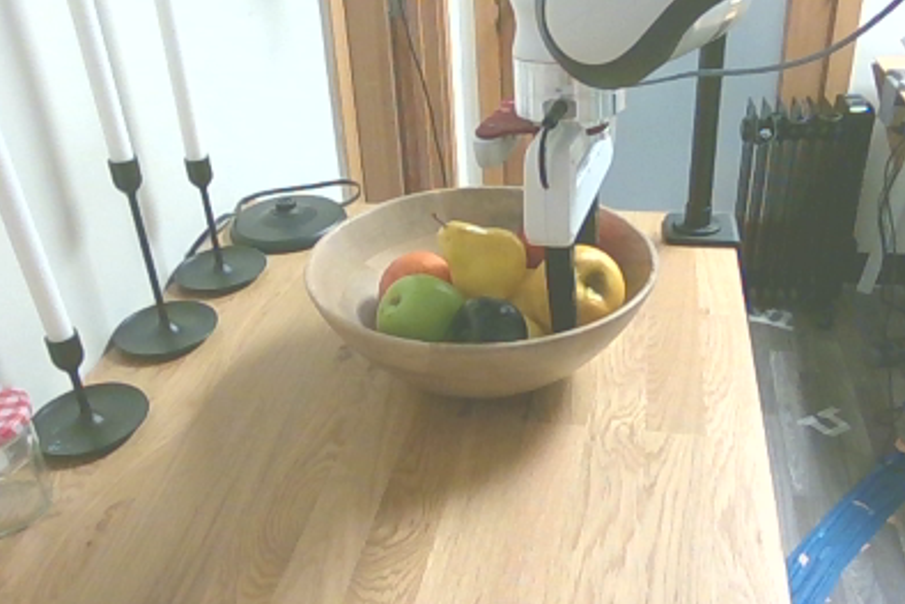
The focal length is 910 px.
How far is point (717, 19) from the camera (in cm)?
57.9
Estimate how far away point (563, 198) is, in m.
0.645
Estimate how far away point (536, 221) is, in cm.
65.8
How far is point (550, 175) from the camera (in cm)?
64.3
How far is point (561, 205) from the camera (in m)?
0.648
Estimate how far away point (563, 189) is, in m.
0.643
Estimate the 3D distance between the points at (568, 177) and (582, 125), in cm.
6.4
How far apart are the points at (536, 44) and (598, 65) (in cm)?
12.8
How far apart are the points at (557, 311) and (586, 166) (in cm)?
12.2
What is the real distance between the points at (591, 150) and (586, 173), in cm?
3.5
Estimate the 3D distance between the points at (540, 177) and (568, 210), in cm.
3.1
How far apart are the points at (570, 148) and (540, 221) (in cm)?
5.6
